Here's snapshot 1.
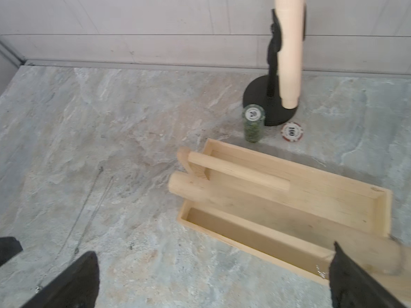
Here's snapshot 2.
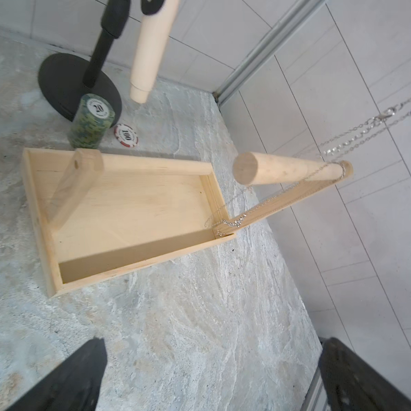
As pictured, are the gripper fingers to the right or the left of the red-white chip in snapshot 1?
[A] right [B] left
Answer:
B
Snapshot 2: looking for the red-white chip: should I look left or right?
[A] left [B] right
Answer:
A
